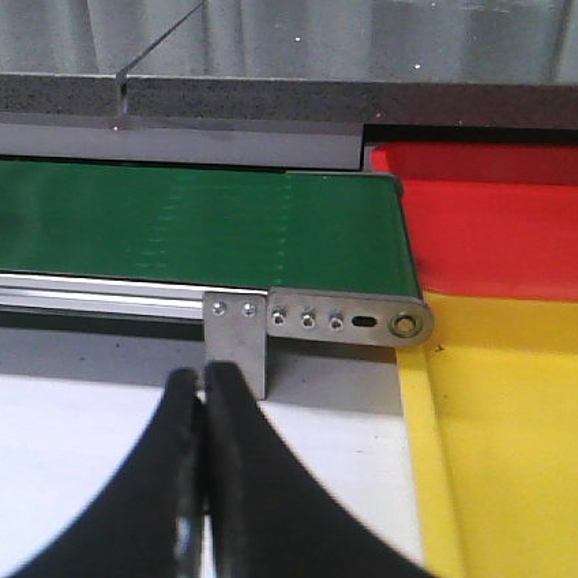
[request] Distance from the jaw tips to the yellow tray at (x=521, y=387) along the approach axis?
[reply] about 218 millimeters
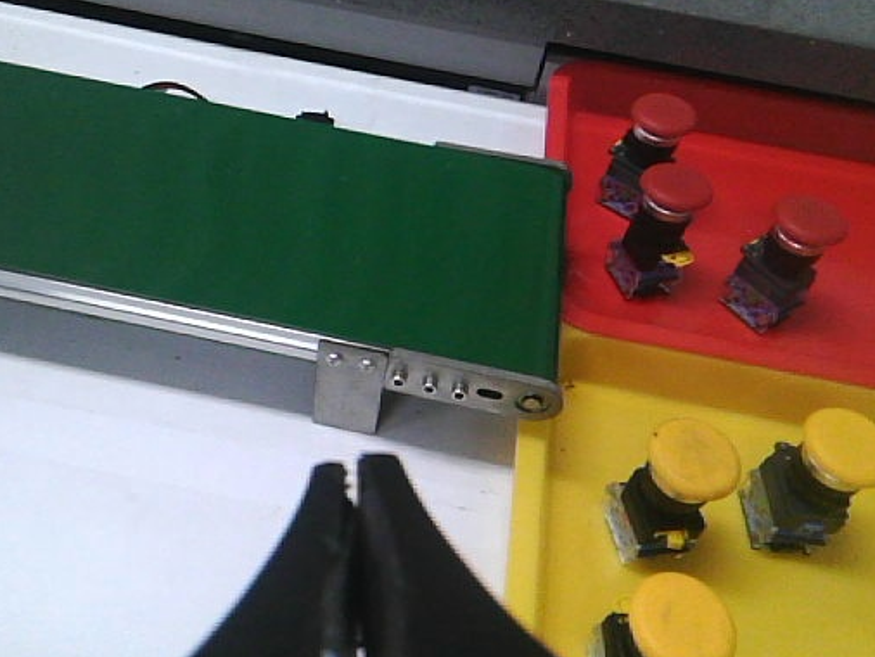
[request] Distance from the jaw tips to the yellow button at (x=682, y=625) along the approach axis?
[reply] about 150 millimeters
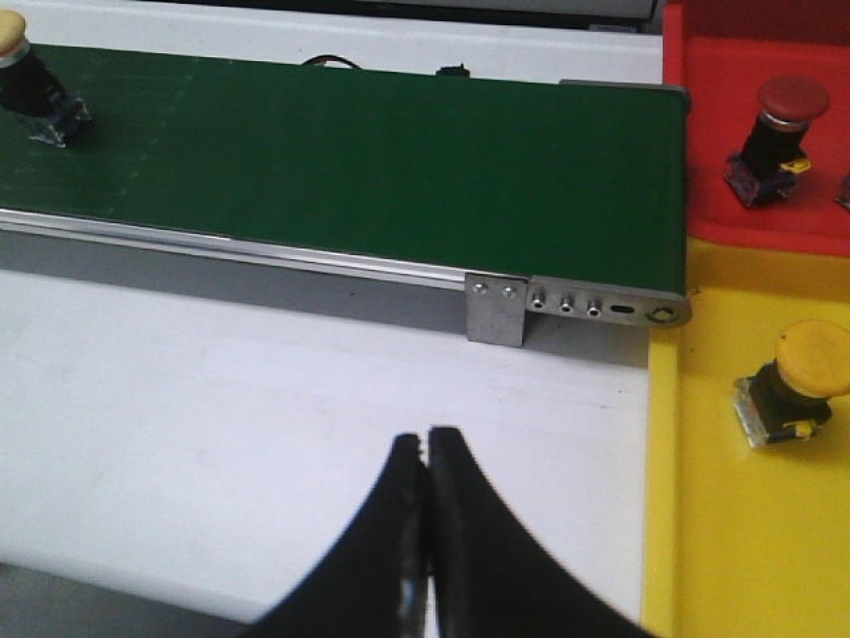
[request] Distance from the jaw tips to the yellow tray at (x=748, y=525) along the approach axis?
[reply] about 170 millimeters
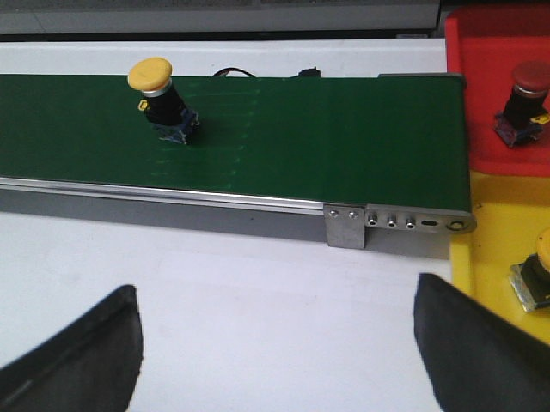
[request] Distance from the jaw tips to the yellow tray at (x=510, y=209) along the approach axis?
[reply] about 258 millimeters
